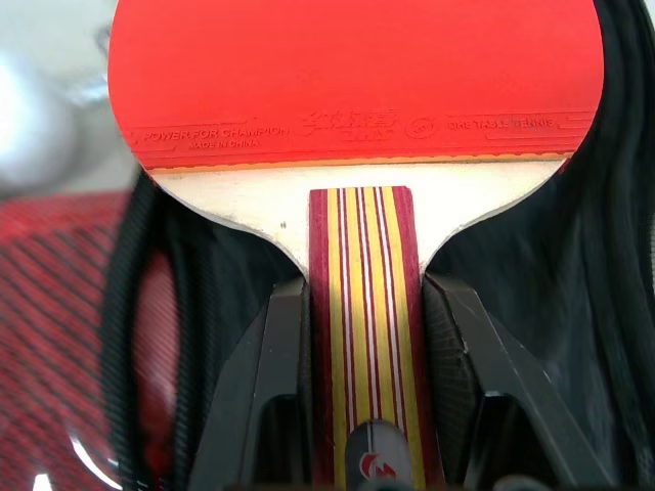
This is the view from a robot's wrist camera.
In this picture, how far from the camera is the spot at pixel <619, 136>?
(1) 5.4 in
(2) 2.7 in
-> 1
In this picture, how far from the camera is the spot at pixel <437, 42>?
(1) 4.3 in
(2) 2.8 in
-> 1
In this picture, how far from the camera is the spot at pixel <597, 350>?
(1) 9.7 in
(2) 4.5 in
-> 2
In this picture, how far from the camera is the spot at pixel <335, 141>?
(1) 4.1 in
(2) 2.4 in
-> 1
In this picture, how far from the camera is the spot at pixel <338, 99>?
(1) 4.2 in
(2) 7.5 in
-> 1
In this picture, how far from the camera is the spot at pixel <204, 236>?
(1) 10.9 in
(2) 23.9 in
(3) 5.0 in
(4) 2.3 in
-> 3
